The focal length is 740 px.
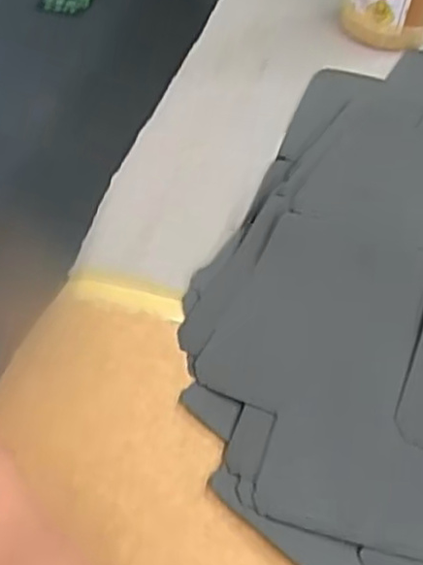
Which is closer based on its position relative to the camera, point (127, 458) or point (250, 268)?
point (127, 458)

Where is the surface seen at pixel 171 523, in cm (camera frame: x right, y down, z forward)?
(-1.6, 9.6, 29.3)

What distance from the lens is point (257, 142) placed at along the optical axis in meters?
0.45

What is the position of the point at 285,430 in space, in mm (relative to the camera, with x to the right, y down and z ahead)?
(32, 64, 316)

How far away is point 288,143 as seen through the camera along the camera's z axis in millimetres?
441

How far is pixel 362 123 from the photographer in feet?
1.47

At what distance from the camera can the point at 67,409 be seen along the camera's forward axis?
0.33 m

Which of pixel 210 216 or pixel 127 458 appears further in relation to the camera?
pixel 210 216

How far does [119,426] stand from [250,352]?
0.07 m

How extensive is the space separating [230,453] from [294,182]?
0.552 ft

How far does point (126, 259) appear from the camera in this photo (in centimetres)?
39.2

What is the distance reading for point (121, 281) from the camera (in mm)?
381

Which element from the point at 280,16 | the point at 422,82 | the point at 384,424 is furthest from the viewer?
the point at 280,16

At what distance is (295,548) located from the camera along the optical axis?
0.28 m

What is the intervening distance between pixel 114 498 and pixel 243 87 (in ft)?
0.96

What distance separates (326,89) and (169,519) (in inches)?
11.94

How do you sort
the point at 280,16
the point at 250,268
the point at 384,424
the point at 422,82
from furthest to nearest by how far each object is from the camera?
the point at 280,16 > the point at 422,82 > the point at 250,268 > the point at 384,424

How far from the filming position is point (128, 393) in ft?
1.09

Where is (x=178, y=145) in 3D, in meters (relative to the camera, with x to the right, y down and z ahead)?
(-0.019, -0.083, 0.458)

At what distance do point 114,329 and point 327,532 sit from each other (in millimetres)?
139

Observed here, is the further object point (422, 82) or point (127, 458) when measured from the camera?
point (422, 82)

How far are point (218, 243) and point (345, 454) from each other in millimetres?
137

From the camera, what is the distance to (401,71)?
50.0 cm
